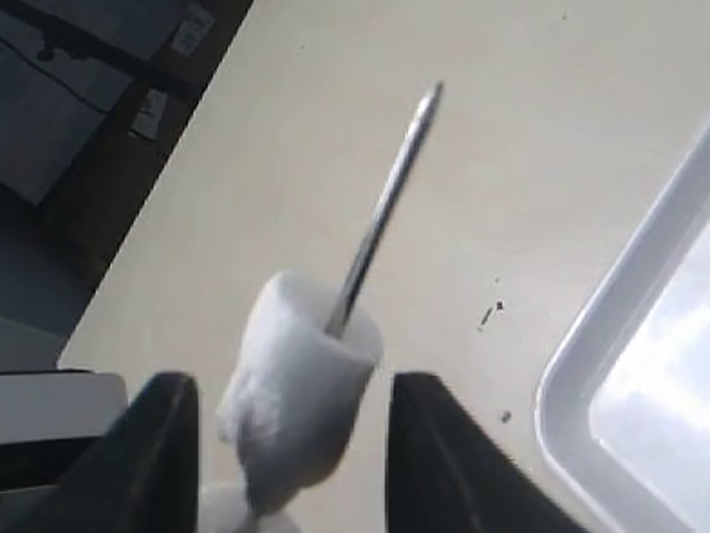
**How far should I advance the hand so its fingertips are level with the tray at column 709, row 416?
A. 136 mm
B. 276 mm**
A.

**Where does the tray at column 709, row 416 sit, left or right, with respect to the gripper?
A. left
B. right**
B.

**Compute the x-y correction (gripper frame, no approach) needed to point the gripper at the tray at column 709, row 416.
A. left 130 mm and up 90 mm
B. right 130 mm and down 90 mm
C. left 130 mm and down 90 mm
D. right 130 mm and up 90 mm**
B.

